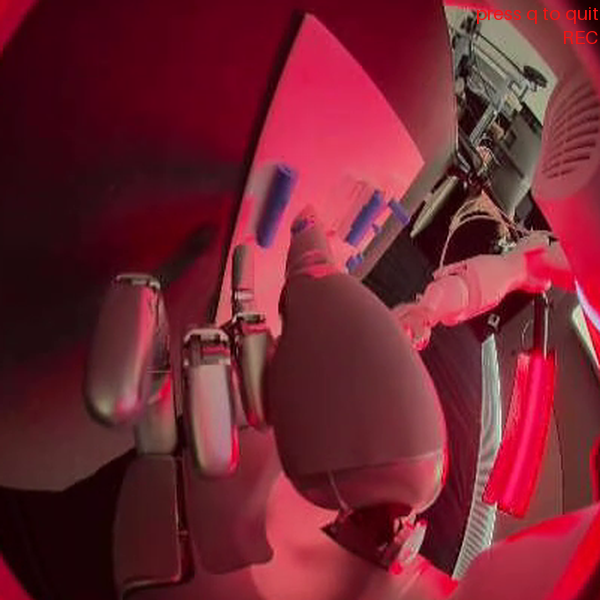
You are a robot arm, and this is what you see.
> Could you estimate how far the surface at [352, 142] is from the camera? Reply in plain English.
The depth at the surface at [352, 142] is 151 mm.
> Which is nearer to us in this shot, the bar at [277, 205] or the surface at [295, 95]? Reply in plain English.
In the depth comparison of the bar at [277, 205] and the surface at [295, 95], the closer one is the surface at [295, 95].
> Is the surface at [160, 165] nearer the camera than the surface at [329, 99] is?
Yes
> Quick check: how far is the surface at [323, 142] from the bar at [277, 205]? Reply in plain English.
The 3D distance between the surface at [323, 142] and the bar at [277, 205] comes to 56 mm.
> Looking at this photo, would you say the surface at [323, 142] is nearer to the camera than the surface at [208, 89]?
No
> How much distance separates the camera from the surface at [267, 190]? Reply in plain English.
The distance between the camera and the surface at [267, 190] comes out to 124 mm.
